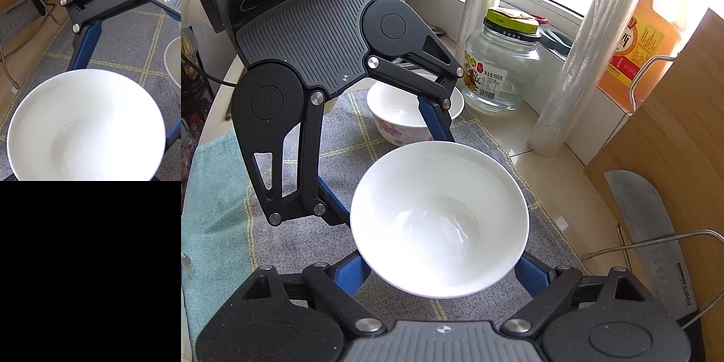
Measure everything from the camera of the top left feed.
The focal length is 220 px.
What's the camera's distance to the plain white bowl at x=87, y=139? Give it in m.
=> 0.164 m.
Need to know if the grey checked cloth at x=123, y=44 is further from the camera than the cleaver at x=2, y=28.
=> Yes.
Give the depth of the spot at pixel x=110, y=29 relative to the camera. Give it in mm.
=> 355 mm.
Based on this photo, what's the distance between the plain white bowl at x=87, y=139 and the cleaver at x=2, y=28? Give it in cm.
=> 20.7 cm.
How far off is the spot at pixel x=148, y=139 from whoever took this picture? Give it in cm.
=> 14.0 cm.
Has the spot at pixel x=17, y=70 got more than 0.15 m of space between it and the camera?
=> Yes.
